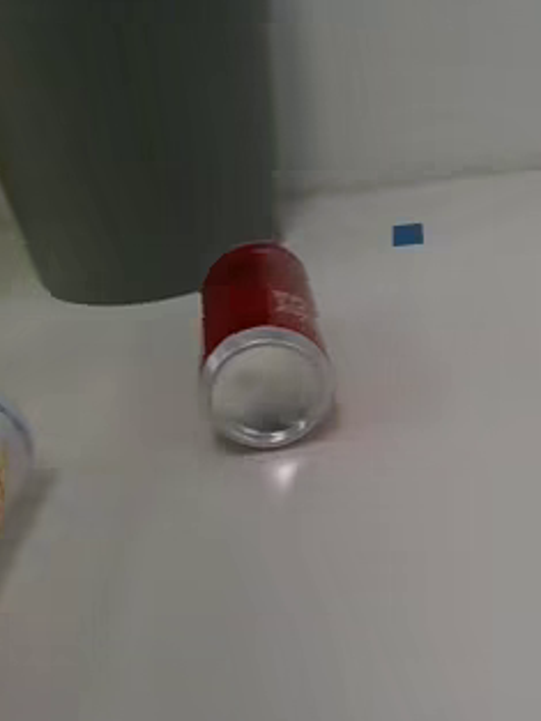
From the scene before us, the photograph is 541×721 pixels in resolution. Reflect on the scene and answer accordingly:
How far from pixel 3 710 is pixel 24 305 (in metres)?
0.320

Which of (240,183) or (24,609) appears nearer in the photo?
(24,609)

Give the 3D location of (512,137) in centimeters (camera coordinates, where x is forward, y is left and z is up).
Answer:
(63.6, -17.4, 16.1)

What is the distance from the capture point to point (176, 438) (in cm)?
38.2

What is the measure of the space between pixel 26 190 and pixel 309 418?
0.809 feet

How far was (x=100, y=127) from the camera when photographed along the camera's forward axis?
1.548 ft

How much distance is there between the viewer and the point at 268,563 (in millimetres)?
303

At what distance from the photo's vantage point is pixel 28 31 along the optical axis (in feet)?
1.464

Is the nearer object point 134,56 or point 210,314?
point 210,314

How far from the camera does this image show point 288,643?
0.270 m

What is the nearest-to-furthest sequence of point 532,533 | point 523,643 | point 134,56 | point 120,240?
point 523,643, point 532,533, point 134,56, point 120,240

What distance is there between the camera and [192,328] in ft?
1.573

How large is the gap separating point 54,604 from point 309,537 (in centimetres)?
8.7

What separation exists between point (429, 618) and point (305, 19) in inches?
18.12

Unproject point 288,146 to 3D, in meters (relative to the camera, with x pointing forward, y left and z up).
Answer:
(0.656, -0.014, 0.157)

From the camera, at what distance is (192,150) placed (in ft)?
1.609

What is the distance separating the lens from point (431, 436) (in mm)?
356

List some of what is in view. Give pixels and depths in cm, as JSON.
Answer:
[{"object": "slim red metal can", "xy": [265, 342], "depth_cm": 34.0}]
